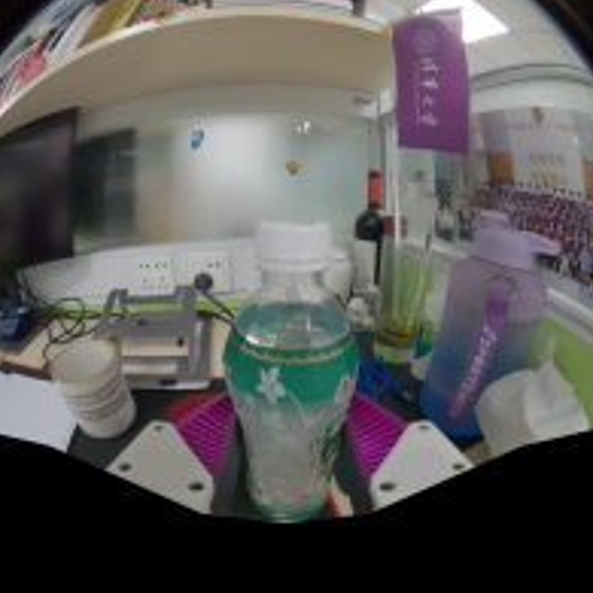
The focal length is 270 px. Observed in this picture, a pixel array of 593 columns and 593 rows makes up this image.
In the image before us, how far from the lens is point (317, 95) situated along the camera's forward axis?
41.7 cm

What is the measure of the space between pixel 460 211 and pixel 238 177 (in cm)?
39.7

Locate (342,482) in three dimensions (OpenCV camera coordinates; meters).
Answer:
(0.043, 0.168, 0.194)

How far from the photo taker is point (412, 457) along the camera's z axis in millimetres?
76

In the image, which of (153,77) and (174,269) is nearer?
(153,77)

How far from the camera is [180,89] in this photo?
35.8cm

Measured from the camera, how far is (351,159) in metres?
0.495

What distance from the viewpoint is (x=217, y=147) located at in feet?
1.445

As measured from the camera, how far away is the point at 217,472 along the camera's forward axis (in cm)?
7.4

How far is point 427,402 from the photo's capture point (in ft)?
0.845

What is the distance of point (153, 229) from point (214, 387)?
34.7 centimetres

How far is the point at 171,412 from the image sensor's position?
0.262 meters

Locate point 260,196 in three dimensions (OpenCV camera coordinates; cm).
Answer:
(-7.1, -19.6, 49.2)

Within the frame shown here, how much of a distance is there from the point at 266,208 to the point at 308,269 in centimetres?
44.8

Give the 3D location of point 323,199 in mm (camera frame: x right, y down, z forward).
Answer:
(57, -198, 518)

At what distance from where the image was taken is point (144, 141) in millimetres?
399

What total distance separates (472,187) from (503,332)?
208 millimetres

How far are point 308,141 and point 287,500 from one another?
552mm

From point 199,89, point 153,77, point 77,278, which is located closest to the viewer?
point 153,77

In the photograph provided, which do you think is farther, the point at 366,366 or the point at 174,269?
the point at 174,269

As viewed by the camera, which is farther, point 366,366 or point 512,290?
point 366,366

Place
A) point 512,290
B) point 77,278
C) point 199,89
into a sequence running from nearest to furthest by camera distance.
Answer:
point 512,290
point 199,89
point 77,278

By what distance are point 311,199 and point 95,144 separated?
19.44 inches
